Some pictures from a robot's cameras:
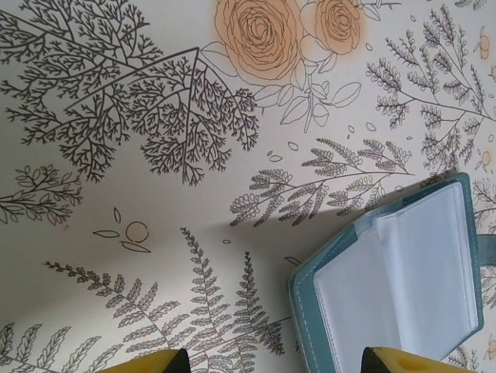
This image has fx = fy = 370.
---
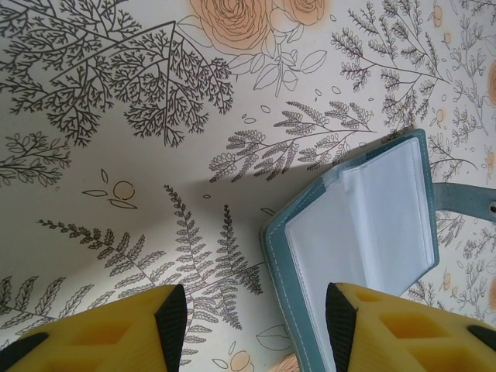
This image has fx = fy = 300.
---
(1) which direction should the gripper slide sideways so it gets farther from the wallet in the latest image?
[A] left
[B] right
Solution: A
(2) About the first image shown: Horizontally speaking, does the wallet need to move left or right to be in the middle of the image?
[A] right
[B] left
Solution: B
